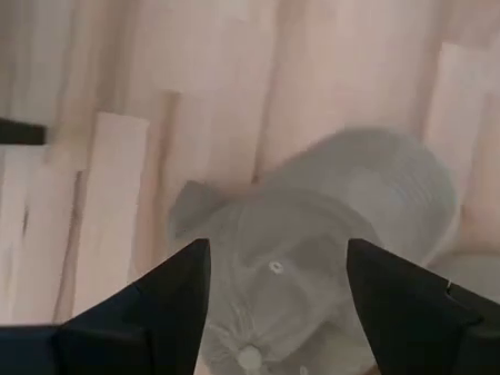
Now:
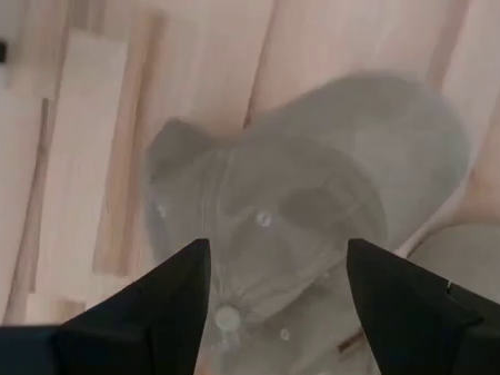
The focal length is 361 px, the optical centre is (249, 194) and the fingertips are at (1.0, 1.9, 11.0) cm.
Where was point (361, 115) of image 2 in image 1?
[353, 166]
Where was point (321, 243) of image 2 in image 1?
[329, 283]
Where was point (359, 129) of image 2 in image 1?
[352, 179]
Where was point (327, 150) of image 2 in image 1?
[326, 200]
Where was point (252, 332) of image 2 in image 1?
[273, 370]
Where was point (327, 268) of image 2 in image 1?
[336, 305]
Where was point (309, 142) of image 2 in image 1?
[310, 194]
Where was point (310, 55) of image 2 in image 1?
[305, 116]
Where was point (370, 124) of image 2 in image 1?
[361, 173]
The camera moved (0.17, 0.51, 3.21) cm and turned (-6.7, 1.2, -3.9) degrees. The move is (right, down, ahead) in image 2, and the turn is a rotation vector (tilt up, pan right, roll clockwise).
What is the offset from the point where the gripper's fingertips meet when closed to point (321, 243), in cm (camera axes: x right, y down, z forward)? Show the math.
Match in image 1: (329, 283)
Lens distortion: small
Without the rotation = (329, 283) rotated by (6.7, -1.2, 3.9) degrees = (315, 244)
Disparity in x = 315 − 321 = -6 px, too small to triangulate
Estimated depth ≈ 19.7 cm
Right of the camera = (x − centre x) × depth / focal length = (321 − 249) × 19.7 / 361 = 3.9 cm
Down from the camera = (y − centre y) × depth / focal length = (243 − 194) × 19.7 / 361 = 2.7 cm
From the fingertips = (right, down, depth) − fingertips = (3.9, 2.7, 19.7) − (1.0, 1.9, 11.0) = (2.9, 0.8, 8.7) cm
Is that point where the fingertips would close? no
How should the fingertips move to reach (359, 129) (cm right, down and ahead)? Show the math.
Match in image 1: (352, 179)
Lens distortion: small
Without the rotation = (352, 179) rotated by (6.7, -1.2, 3.9) degrees = (347, 143)
Disparity in y = 143 − 129 = 14 px
Pixels from centre = 143 − 194 = -51 px
Depth = (focal length × move down − pixels from centre × move ahead) / disparity = (361 × 0.51 − (-51) × 3.21) / 14 = (184.11 − (-163.71)) / 14 = 347.82 / 14 = 24.8 cm
Right of the camera = (x − centre x) × depth / focal length = (359 − 249) × 24.8 / 361 = 7.6 cm
Down from the camera = (y − centre y) × depth / focal length = (129 − 194) × 24.8 / 361 = -4.5 cm
From the fingertips = (right, down, depth) − fingertips = (7.6, -4.5, 24.8) − (1.0, 1.9, 11.0) = (6.6, -6.4, 13.8) cm
Is that point where the fingertips would close? no
